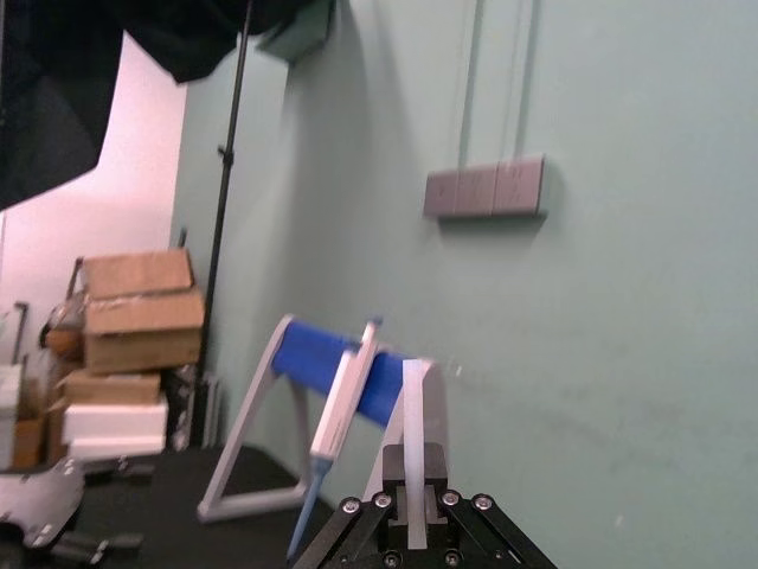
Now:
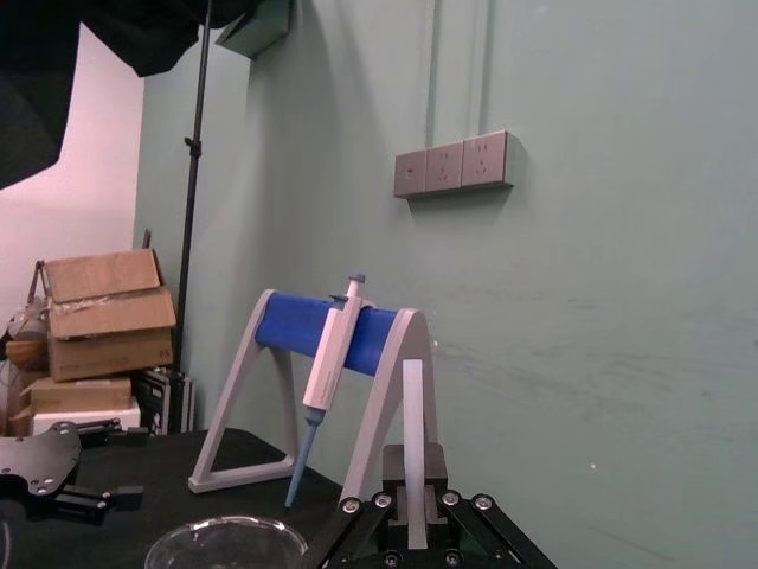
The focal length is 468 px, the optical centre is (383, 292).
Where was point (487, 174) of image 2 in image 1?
[520, 202]
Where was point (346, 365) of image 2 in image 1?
[358, 410]
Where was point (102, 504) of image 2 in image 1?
[96, 558]
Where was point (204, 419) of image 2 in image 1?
[227, 421]
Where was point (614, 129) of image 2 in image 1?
[660, 162]
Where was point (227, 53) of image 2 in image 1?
[267, 58]
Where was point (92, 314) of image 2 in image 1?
[126, 312]
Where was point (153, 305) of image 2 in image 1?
[183, 305]
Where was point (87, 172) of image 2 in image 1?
[129, 169]
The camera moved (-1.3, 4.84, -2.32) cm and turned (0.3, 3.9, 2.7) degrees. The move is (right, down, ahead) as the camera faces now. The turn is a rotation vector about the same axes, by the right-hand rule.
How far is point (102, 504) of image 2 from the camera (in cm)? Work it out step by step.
Match in image 1: (96, 558)
Lens distortion: small
With the camera's turn undone = (96, 558) rotated by (-0.3, -3.9, -2.7) degrees = (63, 588)
Shift in y = 588 - 504 = 84 px
Pixels from centre = 588 - 292 = 296 px
Depth = (focal length * move down - pixels from centre * move ahead) / shift = (468 * 4.84 - 296 * (-2.32)) / 84 = (2265.12 - (-686.72)) / 84 = 2951.84 / 84 = 35.1 cm
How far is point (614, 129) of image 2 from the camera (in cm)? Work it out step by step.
Match in image 1: (660, 162)
Lens distortion: small
With the camera's turn undone = (660, 162) rotated by (-0.3, -3.9, -2.7) degrees = (612, 158)
Shift in y = 158 - 129 = 29 px
Pixels from centre = 158 - 292 = -134 px
Depth = (focal length * move down - pixels from centre * move ahead) / shift = (468 * 4.84 - (-134) * (-2.32)) / 29 = (2265.12 - 310.88) / 29 = 1954.24 / 29 = 67.4 cm
